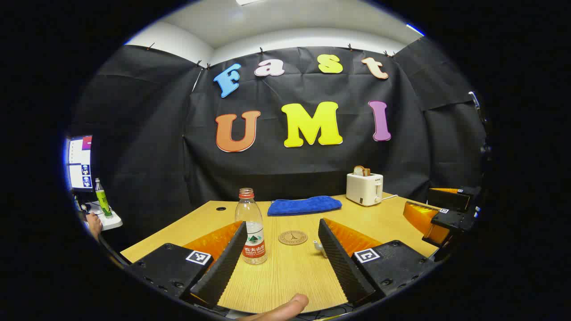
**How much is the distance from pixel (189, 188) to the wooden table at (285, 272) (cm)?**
84.6 cm or so.

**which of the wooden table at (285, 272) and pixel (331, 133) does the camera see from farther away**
Pixel (331, 133) lies farther out.

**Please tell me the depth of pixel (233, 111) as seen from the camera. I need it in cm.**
81.8 cm from the camera.

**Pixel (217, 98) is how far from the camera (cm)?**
Close to 82.2 cm.

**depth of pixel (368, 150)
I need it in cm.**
Roughly 74.5 cm from the viewpoint.

